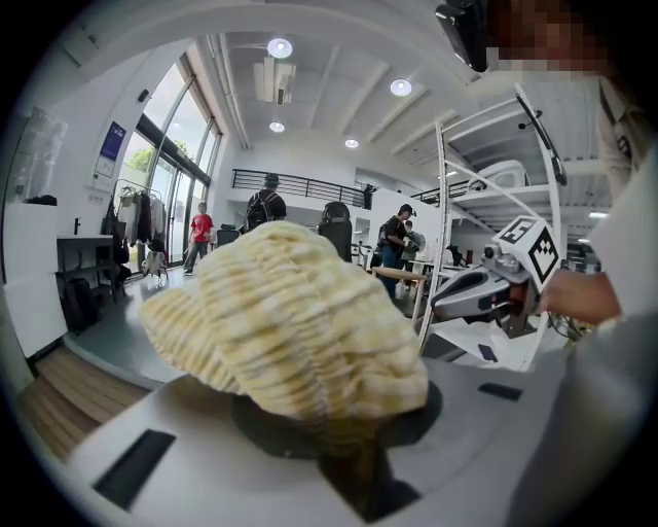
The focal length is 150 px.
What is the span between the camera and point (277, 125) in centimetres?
421.2

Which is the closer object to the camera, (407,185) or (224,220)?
(224,220)

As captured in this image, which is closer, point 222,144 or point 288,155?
point 222,144

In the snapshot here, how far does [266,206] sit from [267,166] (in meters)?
5.417

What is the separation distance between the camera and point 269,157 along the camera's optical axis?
5470 mm

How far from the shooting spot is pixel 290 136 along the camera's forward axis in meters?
5.444

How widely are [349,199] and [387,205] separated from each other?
5.909 ft

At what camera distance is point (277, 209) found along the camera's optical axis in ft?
5.975

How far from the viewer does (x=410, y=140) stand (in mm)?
5026

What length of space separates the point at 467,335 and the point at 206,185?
6.575 meters

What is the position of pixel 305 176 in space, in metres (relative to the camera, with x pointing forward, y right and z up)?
(6.004, -1.057, 3.698)

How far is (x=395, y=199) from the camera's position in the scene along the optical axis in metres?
5.432

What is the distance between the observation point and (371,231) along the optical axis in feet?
20.817

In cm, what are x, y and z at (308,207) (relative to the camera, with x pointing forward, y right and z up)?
(634.0, -93.4, 240.9)

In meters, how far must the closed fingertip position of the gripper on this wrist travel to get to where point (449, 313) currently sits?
0.165

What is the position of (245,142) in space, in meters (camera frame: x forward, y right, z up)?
(4.879, -3.485, 4.946)

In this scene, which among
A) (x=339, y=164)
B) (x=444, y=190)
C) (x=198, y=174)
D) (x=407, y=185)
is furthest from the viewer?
(x=407, y=185)

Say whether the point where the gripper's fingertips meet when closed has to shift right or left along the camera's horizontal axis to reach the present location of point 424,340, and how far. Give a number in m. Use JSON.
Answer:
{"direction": "right", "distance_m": 0.580}

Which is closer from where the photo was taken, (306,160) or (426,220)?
(426,220)

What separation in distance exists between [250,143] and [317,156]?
2.882 metres

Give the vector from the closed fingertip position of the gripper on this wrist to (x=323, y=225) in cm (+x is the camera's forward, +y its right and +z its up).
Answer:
(129.1, -7.8, 40.4)

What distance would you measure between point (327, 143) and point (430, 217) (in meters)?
5.384

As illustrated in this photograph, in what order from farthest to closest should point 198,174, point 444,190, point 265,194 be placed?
point 198,174, point 265,194, point 444,190

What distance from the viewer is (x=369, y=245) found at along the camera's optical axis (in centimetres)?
635.4

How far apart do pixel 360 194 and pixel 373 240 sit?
2405 mm

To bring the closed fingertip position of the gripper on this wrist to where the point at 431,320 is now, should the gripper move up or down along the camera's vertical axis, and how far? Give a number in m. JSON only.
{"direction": "down", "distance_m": 0.294}

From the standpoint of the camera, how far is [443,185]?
2.427 feet
